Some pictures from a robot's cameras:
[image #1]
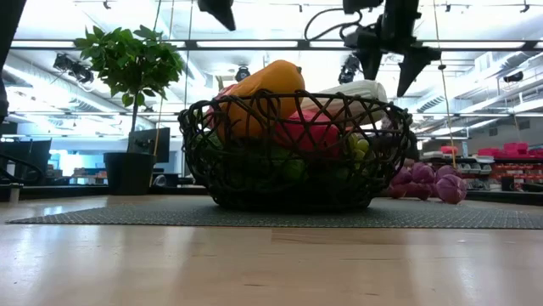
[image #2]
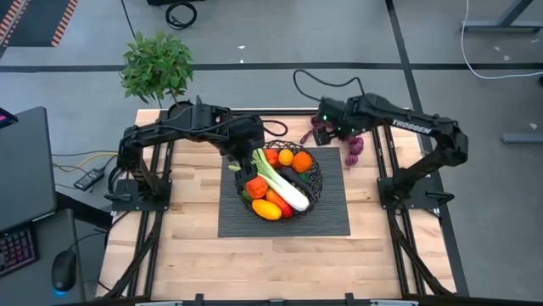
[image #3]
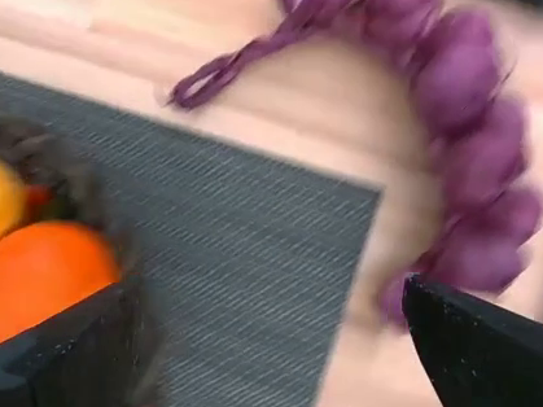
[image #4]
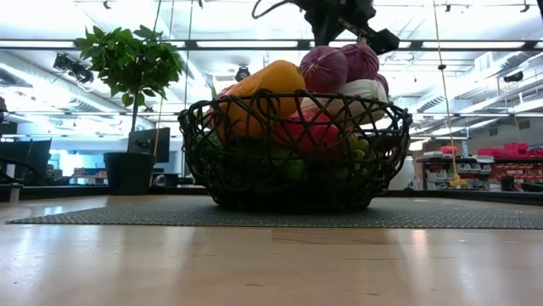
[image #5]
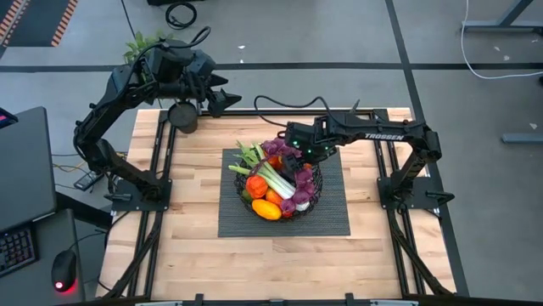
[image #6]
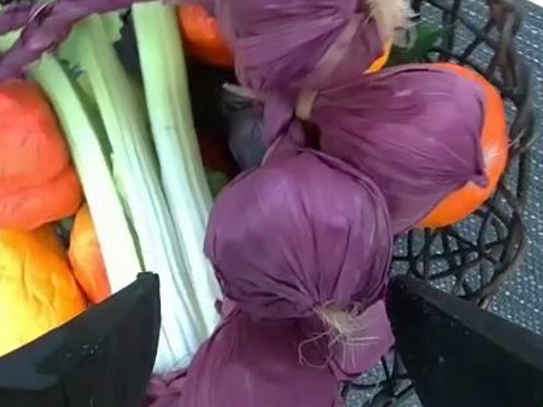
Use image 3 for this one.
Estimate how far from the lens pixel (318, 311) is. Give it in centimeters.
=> 31.4
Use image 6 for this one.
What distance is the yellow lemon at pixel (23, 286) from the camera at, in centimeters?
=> 21.0
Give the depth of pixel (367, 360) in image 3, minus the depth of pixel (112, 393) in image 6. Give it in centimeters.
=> 24.5
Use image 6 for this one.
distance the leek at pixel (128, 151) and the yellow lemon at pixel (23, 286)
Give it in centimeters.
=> 9.6
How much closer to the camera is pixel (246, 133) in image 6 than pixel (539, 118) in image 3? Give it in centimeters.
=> 12.3
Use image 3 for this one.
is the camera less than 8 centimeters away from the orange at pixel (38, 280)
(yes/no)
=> no
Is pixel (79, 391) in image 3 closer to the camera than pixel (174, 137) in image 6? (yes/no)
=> yes
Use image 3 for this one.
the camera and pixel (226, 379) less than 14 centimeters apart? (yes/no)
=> no
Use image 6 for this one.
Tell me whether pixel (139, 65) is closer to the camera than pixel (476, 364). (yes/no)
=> no
